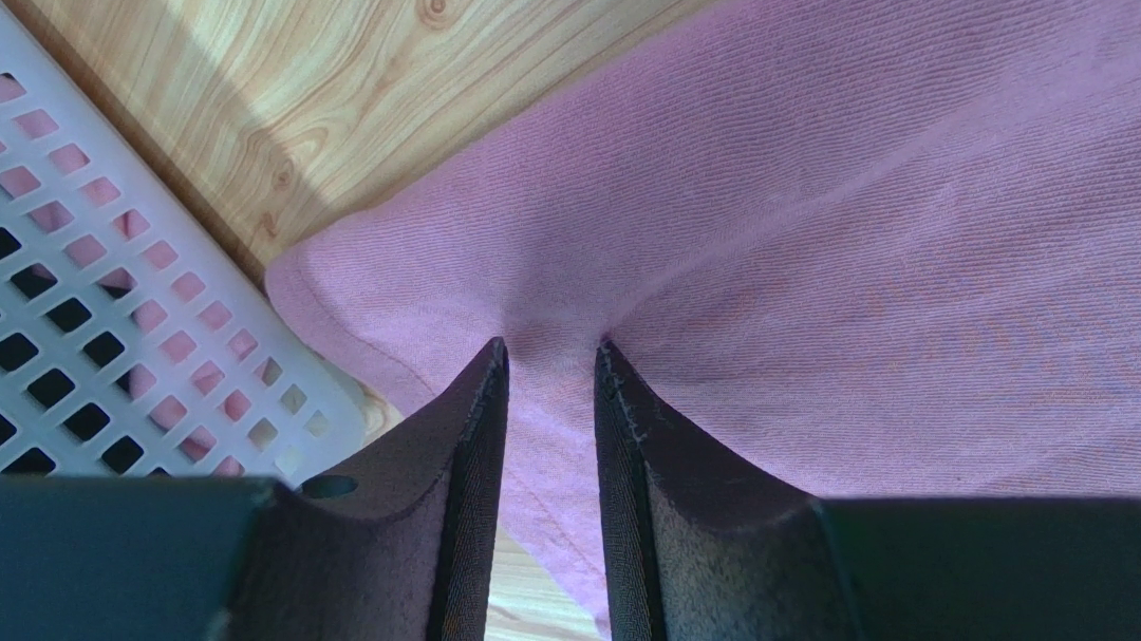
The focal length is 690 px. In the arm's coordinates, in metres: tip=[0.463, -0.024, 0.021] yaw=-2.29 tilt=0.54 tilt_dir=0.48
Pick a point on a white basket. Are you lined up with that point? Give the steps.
White basket: at (50, 370)
Going straight down, the gripper lands at: (552, 353)
Error right in the image ≈ -0.092 m
Error up in the image ≈ -0.002 m
Image right, in the arm's axes = (cos(yaw), sin(yaw)) = (cos(-2.29), sin(-2.29)) = (-0.659, -0.752)
Image up, in the arm's axes = (-sin(yaw), cos(yaw)) = (0.752, -0.659)
Move = error right * image right + error up * image up = -0.092 * (-0.659, -0.752) + (-0.002) * (0.752, -0.659) = (0.059, 0.071) m
New position = tip + move = (0.463, -0.024) + (0.059, 0.071) = (0.522, 0.047) m
Distance to move = sqrt(0.059^2 + 0.071^2) = 0.092 m
Lined up (within 0.02 m)? 0.092 >= 0.02, so no
